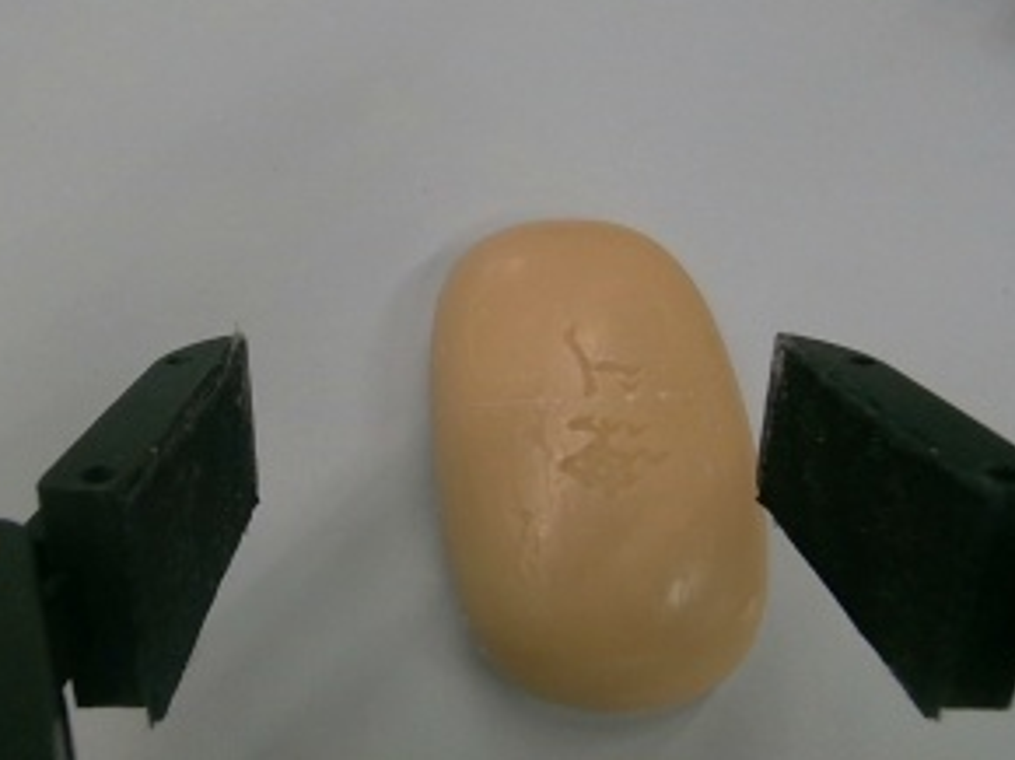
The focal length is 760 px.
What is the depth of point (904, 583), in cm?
7.4
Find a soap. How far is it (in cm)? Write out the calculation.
Location: (593, 460)
Edge pixels: (553, 223), (634, 710)
Span in pixels = sqrt((634 - 553)^2 + (710 - 223)^2) = 494 px
Physical span ≈ 9.0 cm
Depth = focal length * physical span / span in pixels = 760 * 9.0 / 494 = 13.8 cm
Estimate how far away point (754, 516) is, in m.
0.131
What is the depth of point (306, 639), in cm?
13.8
